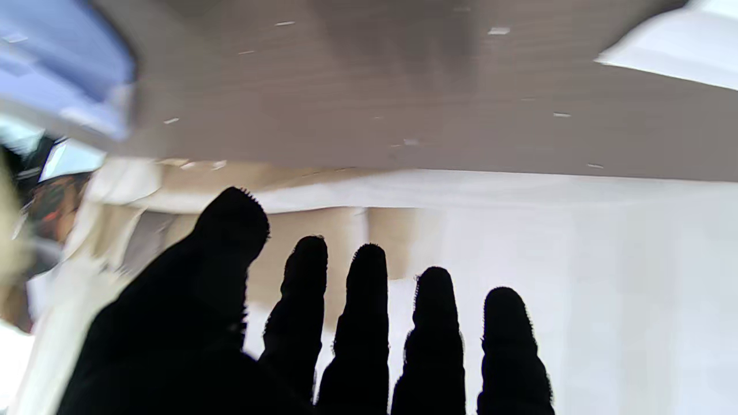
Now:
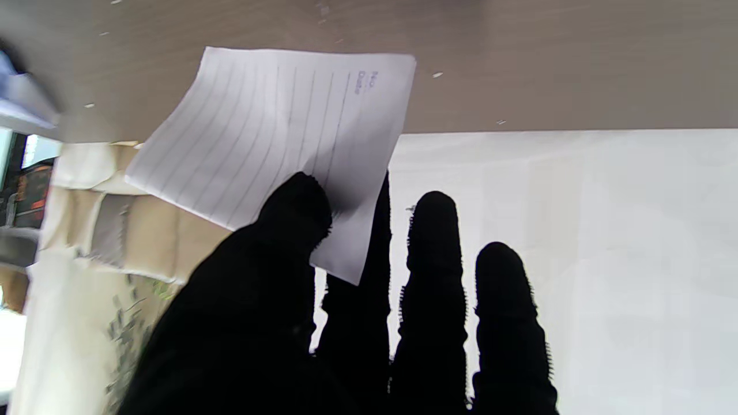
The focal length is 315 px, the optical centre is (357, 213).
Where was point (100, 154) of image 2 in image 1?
[142, 170]
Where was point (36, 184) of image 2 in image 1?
[50, 198]
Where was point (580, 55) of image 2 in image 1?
[716, 107]
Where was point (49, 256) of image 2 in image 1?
[69, 268]
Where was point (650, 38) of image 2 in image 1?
out of view
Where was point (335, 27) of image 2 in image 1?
[489, 65]
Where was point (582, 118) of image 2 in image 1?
[681, 167]
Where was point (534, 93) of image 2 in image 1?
[647, 140]
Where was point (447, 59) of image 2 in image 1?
[581, 102]
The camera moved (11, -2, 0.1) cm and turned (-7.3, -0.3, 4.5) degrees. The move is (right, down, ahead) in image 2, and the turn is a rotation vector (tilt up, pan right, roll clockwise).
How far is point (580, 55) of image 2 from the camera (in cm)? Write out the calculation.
In image 1: (716, 107)
Lens distortion: too large to triangulate
Depth ≈ 21.6 cm
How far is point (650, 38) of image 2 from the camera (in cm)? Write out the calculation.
In image 1: out of view, so can't triangulate
Depth ≈ 18.9 cm
